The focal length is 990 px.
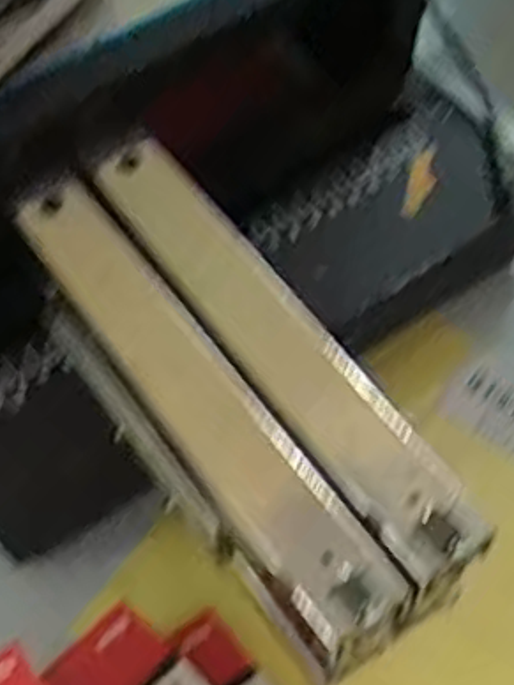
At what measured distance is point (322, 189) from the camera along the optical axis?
1.325 ft

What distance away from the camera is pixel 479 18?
1.745ft

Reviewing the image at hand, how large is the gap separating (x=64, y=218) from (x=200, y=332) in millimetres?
65

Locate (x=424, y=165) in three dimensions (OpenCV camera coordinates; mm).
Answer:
(68, -72, 412)

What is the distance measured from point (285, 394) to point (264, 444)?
0.055 ft

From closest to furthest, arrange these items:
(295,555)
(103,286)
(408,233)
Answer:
(295,555) < (103,286) < (408,233)

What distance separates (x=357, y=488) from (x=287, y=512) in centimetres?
2.1

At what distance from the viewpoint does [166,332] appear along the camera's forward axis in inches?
12.01

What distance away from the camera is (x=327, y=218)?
40.1cm

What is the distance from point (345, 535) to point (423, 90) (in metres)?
0.239

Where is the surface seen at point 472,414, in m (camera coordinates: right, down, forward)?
(0.088, 0.029, 0.407)

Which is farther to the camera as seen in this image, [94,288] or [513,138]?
[513,138]

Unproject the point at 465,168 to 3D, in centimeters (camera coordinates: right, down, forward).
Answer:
(8.4, -7.0, 41.0)

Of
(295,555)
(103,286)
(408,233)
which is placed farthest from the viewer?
(408,233)

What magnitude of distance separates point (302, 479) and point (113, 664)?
0.365 ft

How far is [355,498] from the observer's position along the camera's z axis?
0.272 m

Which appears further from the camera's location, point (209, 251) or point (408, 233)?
point (408, 233)

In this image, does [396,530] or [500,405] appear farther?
[500,405]

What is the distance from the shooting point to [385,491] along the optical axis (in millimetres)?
273

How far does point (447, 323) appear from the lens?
0.401 m

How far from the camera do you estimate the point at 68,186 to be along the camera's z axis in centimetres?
33.4

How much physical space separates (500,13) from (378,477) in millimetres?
339

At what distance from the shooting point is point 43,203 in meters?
0.329
